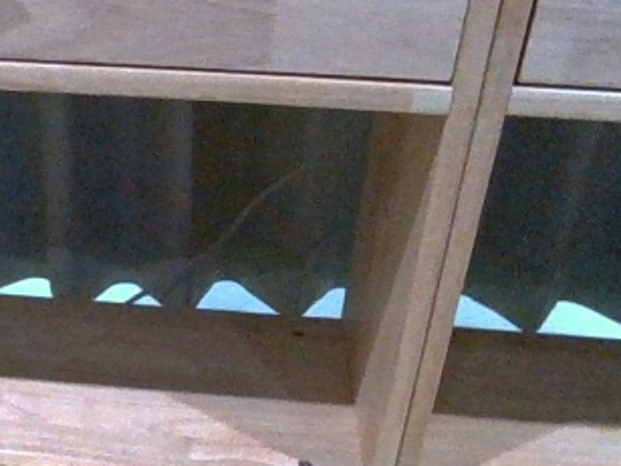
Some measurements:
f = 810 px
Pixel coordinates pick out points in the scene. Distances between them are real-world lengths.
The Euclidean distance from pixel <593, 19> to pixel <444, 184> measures 11.7 cm.
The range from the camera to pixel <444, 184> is 52.2 cm.
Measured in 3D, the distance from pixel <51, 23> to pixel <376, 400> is 37.4 cm.
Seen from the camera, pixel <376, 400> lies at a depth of 64.8 cm.
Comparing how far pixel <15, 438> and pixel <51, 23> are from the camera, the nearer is pixel <51, 23>.
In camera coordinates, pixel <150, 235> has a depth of 91.5 cm.
